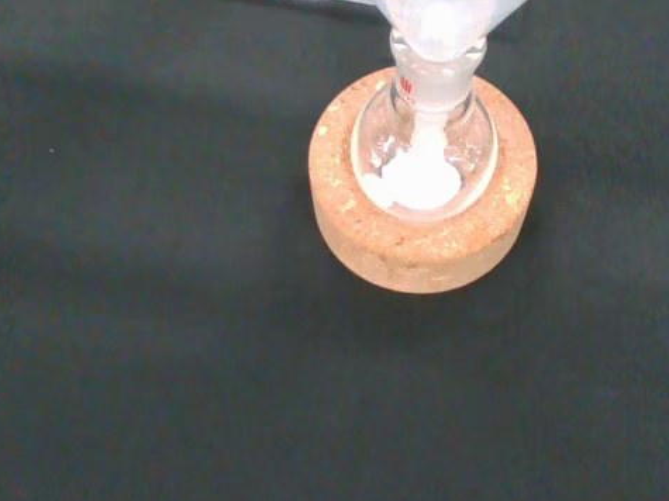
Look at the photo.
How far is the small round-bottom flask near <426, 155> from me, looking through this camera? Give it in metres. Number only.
0.284
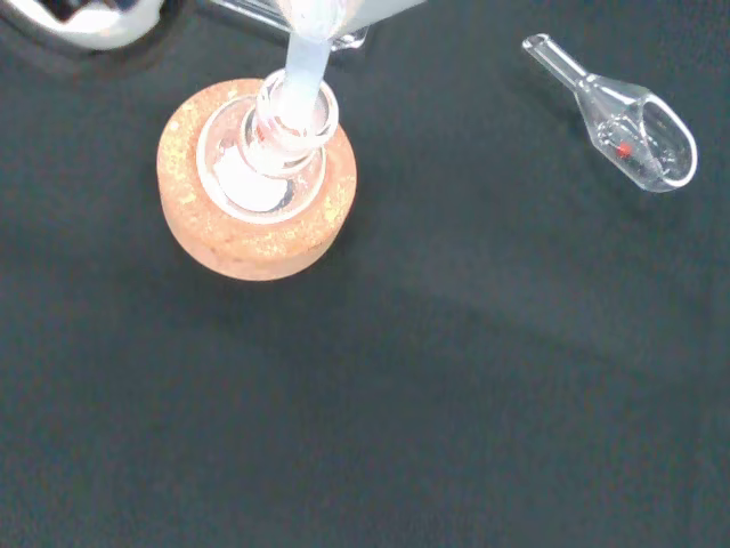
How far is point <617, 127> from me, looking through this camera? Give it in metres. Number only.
0.347
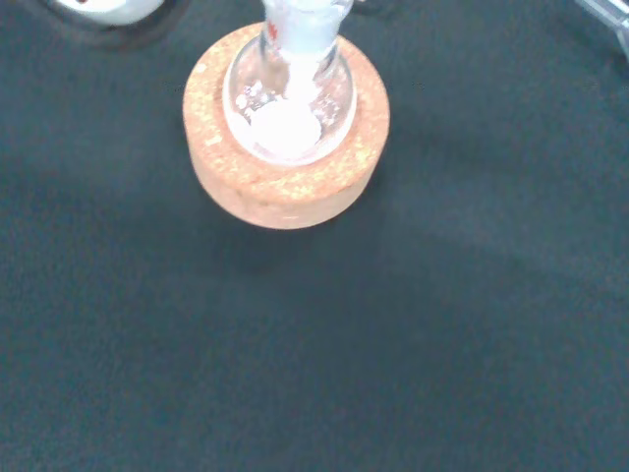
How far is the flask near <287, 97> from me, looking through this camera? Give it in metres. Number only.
0.213
